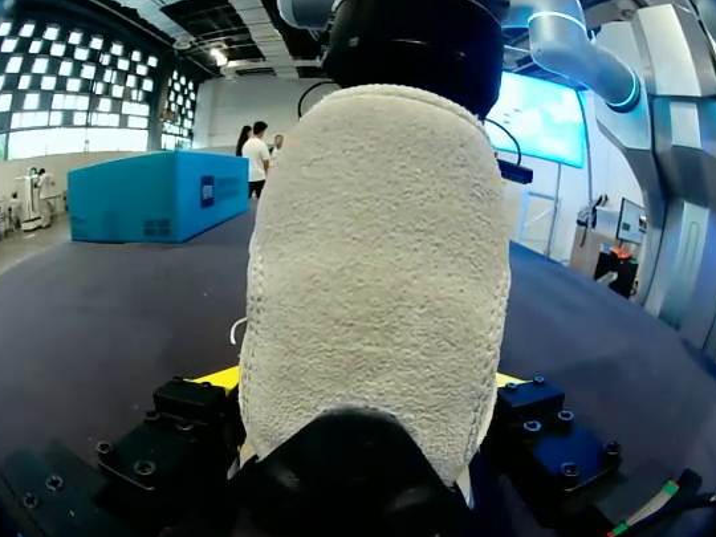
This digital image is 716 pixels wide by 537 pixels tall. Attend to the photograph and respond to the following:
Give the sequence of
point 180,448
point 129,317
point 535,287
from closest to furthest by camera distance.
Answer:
point 180,448, point 129,317, point 535,287

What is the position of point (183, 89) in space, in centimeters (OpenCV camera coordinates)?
(-413.9, -417.3, 464.8)

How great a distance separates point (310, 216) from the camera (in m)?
0.06

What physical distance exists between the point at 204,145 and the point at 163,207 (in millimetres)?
6906

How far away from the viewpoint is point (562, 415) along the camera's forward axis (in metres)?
0.05

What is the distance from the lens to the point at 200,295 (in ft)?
0.72

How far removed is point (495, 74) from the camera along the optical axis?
7.2 centimetres

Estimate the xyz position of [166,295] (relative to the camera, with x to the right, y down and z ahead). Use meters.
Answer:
(-0.174, 0.025, 0.211)

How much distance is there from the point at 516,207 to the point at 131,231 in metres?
3.72

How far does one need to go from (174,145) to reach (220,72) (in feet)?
7.05

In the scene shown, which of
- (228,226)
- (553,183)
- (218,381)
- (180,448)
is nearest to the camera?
(180,448)

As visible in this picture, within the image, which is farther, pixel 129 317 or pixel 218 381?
pixel 129 317

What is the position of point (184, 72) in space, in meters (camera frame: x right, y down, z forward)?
(-4.101, -4.564, 4.427)

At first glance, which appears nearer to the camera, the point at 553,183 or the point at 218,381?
the point at 218,381

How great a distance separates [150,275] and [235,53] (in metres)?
6.97

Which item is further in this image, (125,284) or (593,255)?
(593,255)

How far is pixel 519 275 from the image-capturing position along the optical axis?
13.40 inches

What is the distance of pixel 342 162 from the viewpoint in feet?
0.18

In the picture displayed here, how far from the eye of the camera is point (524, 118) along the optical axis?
158.7 centimetres

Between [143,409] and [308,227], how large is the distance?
13.1cm

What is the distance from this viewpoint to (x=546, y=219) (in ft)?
9.21

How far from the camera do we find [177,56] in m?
3.90

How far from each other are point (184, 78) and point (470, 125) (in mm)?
7512
